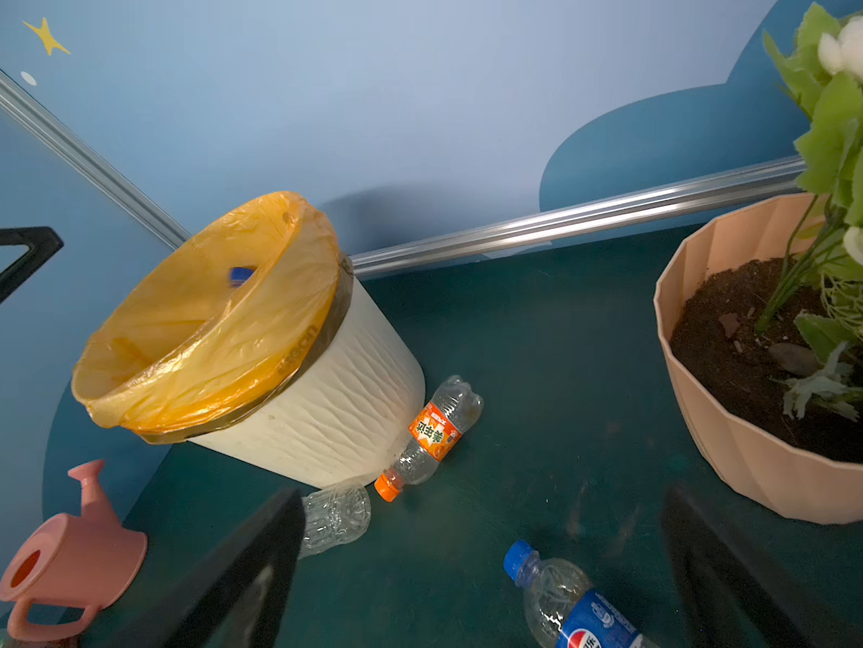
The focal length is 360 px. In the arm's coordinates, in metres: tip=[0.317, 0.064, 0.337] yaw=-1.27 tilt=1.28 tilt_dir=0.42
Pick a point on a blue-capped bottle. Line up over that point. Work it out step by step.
Blue-capped bottle: at (569, 615)
Going straight down, the gripper lands at: (607, 622)
Gap right in the image ≈ -0.027 m
Gap up in the image ≈ 0.005 m
Image right, in the arm's axes = (cos(yaw), sin(yaw)) = (cos(-1.27), sin(-1.27)) = (0.296, -0.955)
Image up, in the arm's axes = (-sin(yaw), cos(yaw)) = (0.955, 0.296)
Move = gap right × image right + gap up × image up = -0.027 × (0.296, -0.955) + 0.005 × (0.955, 0.296) = (-0.003, 0.027) m
New position = tip + move = (0.317, 0.064) + (-0.003, 0.027) = (0.314, 0.091) m
Length of the move = √((-0.003)² + 0.027²) = 0.027 m
Lined up to begin with (within 0.02 m)? 0.027 ≥ 0.02, so no
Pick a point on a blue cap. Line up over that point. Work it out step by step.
Blue cap: at (522, 549)
Going straight down, the gripper lands at: (607, 622)
Gap right in the image ≈ -0.063 m
Gap up in the image ≈ 0.052 m
Image right, in the arm's axes = (cos(yaw), sin(yaw)) = (cos(-1.27), sin(-1.27)) = (0.296, -0.955)
Image up, in the arm's axes = (-sin(yaw), cos(yaw)) = (0.955, 0.296)
Move = gap right × image right + gap up × image up = -0.063 × (0.296, -0.955) + 0.052 × (0.955, 0.296) = (0.031, 0.076) m
New position = tip + move = (0.317, 0.064) + (0.031, 0.076) = (0.348, 0.140) m
Length of the move = √(0.031² + 0.076²) = 0.082 m
Lined up to begin with (within 0.02 m)? 0.082 ≥ 0.02, so no
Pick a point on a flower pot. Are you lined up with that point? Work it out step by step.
Flower pot: at (814, 489)
Going straight down, the gripper lands at: (607, 622)
Gap right in the image ≈ 0.140 m
Gap up in the image ≈ 0.043 m
Image right, in the arm's axes = (cos(yaw), sin(yaw)) = (cos(-1.27), sin(-1.27)) = (0.296, -0.955)
Image up, in the arm's axes = (-sin(yaw), cos(yaw)) = (0.955, 0.296)
Move = gap right × image right + gap up × image up = 0.140 × (0.296, -0.955) + 0.043 × (0.955, 0.296) = (0.083, -0.121) m
New position = tip + move = (0.317, 0.064) + (0.083, -0.121) = (0.400, -0.057) m
Length of the move = √(0.083² + (-0.121)²) = 0.147 m
Lined up (within 0.02 m)? 0.147 ≥ 0.02, so no
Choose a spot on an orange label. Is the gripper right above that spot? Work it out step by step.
Orange label: at (432, 430)
Going straight down, the gripper lands at: (607, 622)
Gap right in the image ≈ -0.155 m
Gap up in the image ≈ 0.172 m
Image right, in the arm's axes = (cos(yaw), sin(yaw)) = (cos(-1.27), sin(-1.27)) = (0.296, -0.955)
Image up, in the arm's axes = (-sin(yaw), cos(yaw)) = (0.955, 0.296)
Move = gap right × image right + gap up × image up = -0.155 × (0.296, -0.955) + 0.172 × (0.955, 0.296) = (0.118, 0.199) m
New position = tip + move = (0.317, 0.064) + (0.118, 0.199) = (0.435, 0.263) m
Length of the move = √(0.118² + 0.199²) = 0.231 m
Lined up (within 0.02 m)? 0.231 ≥ 0.02, so no
